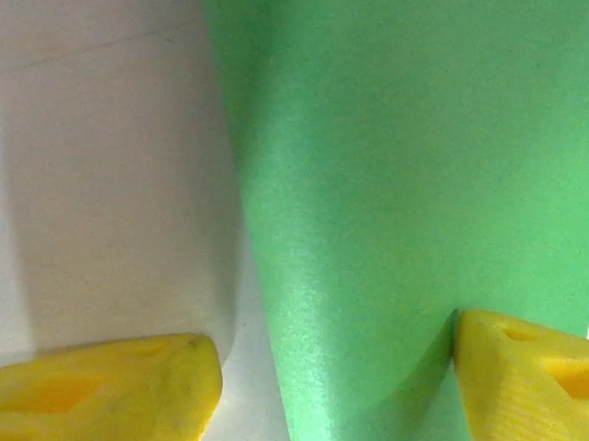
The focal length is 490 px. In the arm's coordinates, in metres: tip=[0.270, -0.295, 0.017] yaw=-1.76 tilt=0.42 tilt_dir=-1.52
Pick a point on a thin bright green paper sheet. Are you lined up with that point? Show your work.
Thin bright green paper sheet: pixel (424, 21)
Going straight down, the gripper lands at: (319, 336)
Offset right in the picture ~ 0.018 m
Offset up in the picture ~ 0.057 m
Picture right, in the arm's axes = (cos(yaw), sin(yaw)) = (cos(-1.76), sin(-1.76)) = (-0.188, -0.982)
Picture up, in the arm's axes = (-sin(yaw), cos(yaw)) = (0.982, -0.188)
Move = offset right * picture right + offset up * picture up = 0.018 * (-0.188, -0.982) + 0.057 * (0.982, -0.188) = (0.053, -0.028) m
Target = tip + move = (0.270, -0.295) + (0.053, -0.028) = (0.323, -0.323) m
Length of the move = sqrt(0.053**2 + (-0.028)**2) = 0.060 m
Lined up (within 0.02 m)? 0.060 >= 0.02, so no
